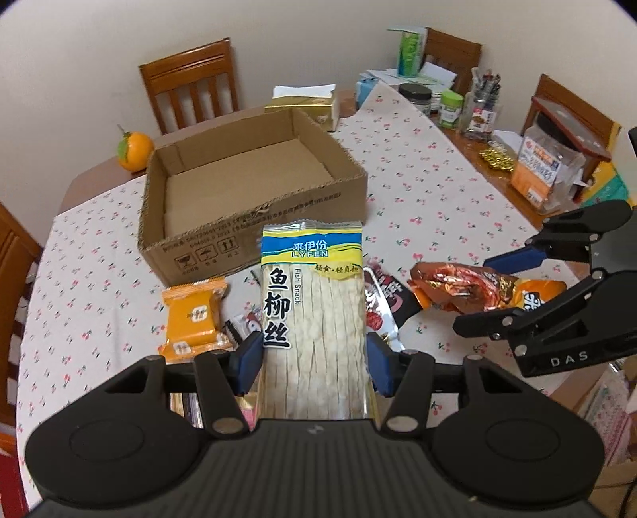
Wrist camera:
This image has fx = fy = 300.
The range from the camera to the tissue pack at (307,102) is 19.3 in.
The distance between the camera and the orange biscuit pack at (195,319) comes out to 10.2 in.
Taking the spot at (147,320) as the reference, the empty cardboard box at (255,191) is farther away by 4.3 in.
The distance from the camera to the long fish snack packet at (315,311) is 6.2 in.
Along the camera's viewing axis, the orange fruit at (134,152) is 18.0 in out.
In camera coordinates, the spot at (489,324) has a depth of 6.4 in.
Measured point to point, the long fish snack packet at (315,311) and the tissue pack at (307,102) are 18.5 in apart.
